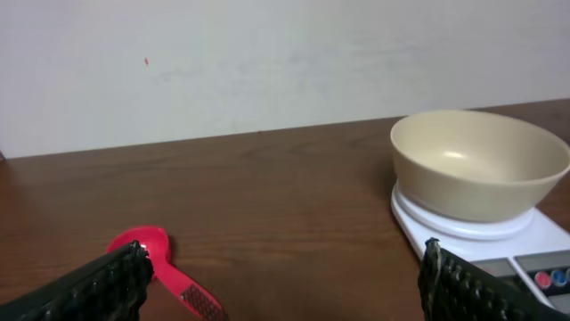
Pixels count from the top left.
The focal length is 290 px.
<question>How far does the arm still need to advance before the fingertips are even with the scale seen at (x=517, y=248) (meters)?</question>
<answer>0.144 m</answer>
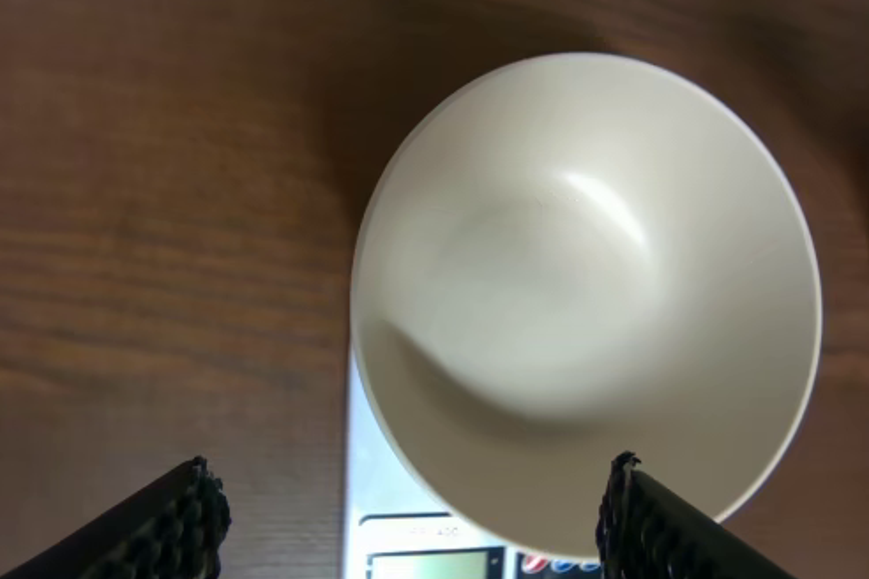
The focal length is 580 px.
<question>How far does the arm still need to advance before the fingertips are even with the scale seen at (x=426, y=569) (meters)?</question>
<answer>0.105 m</answer>
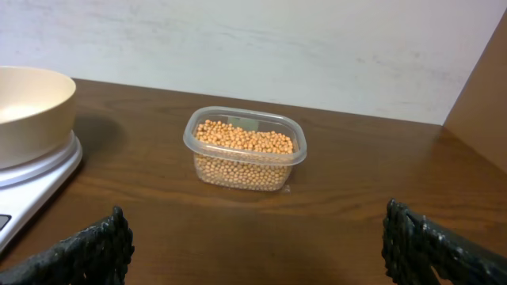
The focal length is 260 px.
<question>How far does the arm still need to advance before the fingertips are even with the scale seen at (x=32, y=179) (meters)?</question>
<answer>0.166 m</answer>
